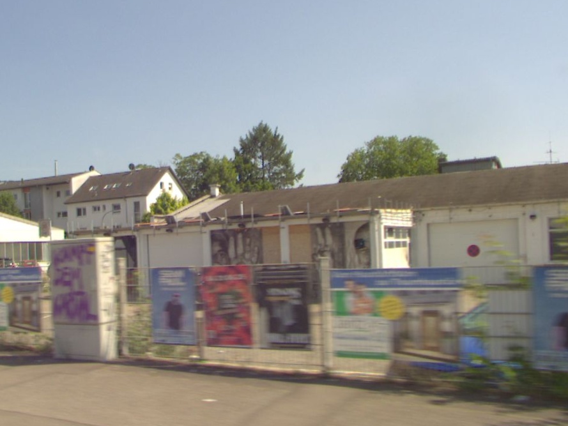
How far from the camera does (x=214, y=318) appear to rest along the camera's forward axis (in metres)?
6.88

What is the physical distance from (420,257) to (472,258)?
2.28m

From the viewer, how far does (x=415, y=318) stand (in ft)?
20.1

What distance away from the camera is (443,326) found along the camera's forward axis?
6.05 m

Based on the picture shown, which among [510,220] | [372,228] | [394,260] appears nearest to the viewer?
[372,228]

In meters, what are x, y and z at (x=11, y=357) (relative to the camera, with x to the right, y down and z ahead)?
(-3.43, 1.75, 7.39)

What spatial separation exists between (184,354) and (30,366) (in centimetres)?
183

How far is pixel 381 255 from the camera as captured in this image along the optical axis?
25882 millimetres

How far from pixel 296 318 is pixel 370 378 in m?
4.72

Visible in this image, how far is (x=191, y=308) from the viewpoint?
7.00 meters

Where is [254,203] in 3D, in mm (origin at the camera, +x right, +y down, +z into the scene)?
(-1973, -589, 41129)

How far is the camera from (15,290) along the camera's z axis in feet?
26.3

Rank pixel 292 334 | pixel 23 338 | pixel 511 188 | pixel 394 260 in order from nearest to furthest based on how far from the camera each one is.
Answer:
1. pixel 292 334
2. pixel 23 338
3. pixel 394 260
4. pixel 511 188

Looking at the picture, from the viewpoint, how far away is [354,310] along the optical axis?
6339 millimetres

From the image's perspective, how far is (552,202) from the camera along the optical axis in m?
30.4

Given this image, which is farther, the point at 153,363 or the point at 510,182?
the point at 510,182

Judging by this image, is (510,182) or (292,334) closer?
(292,334)

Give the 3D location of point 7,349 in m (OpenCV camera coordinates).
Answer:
(-3.70, 1.77, 7.86)

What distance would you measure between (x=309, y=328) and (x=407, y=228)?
83.9 feet

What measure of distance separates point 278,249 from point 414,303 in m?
21.5

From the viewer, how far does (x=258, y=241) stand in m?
27.9

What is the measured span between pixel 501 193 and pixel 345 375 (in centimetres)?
2462

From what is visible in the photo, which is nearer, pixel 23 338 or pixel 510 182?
pixel 23 338
